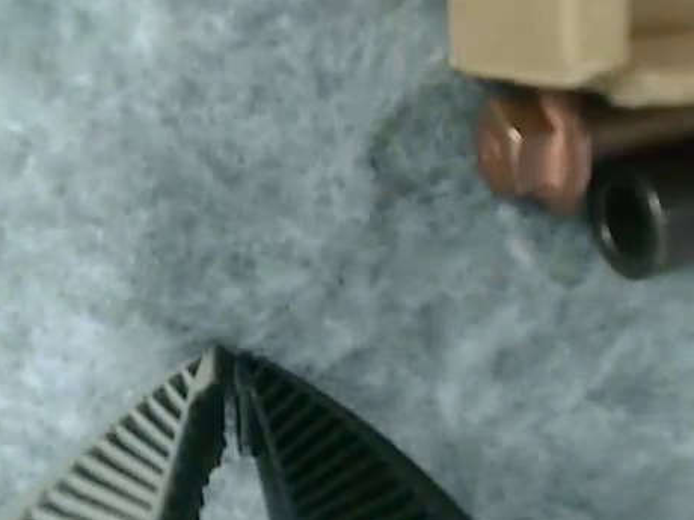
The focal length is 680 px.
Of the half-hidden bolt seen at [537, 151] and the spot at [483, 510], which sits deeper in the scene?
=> The spot at [483, 510]
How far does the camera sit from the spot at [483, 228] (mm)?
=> About 104 millimeters
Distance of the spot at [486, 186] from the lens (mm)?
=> About 101 millimeters
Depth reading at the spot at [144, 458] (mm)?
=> About 91 millimeters
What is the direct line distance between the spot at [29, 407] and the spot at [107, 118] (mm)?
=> About 49 millimeters
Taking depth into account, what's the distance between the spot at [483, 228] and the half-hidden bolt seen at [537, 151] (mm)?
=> About 18 millimeters
